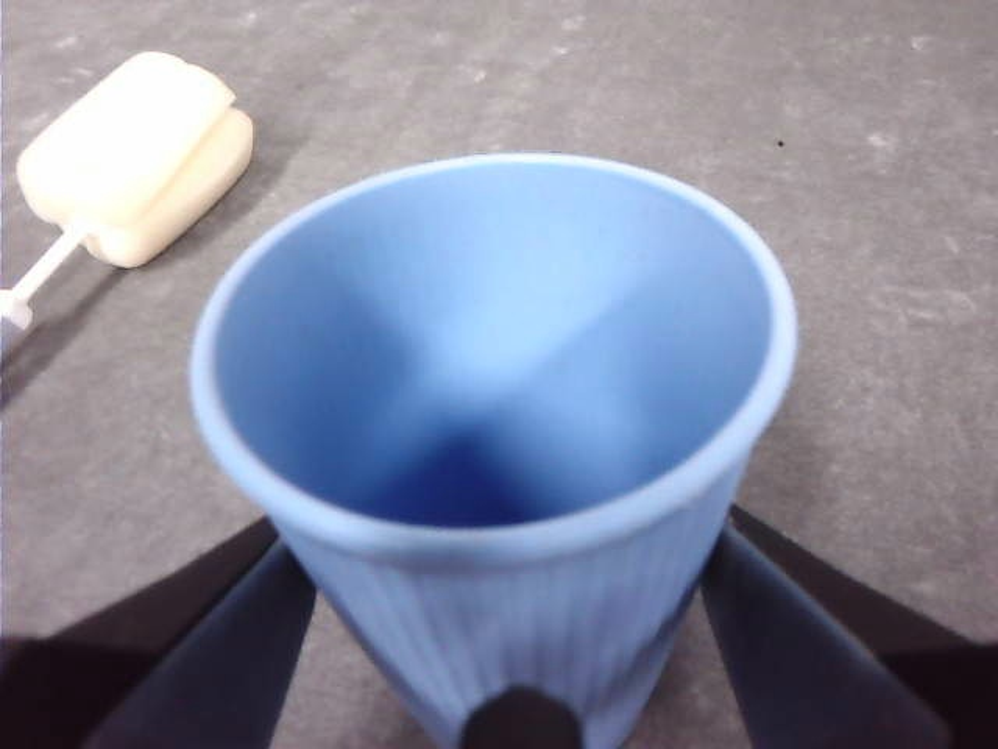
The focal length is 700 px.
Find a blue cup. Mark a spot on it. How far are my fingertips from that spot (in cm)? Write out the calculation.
Where the fingertips would meet: pixel (510, 508), depth ≈ 13.4 cm
Blue cup: pixel (490, 381), depth ≈ 13.9 cm
Ahead = object depth − fingertip depth = 13.9 − 13.4 = 0.5 cm
Right of the fingertips ≈ -0.4 cm
Down from the fingertips ≈ -2.4 cm
Distance = √(ahead² + right² + down²) = √(0.5² + (-0.4)² + (-2.4)²) = 2.5 cm
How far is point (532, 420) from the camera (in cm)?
14.4
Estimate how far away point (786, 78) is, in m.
0.32
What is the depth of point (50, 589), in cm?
19.0
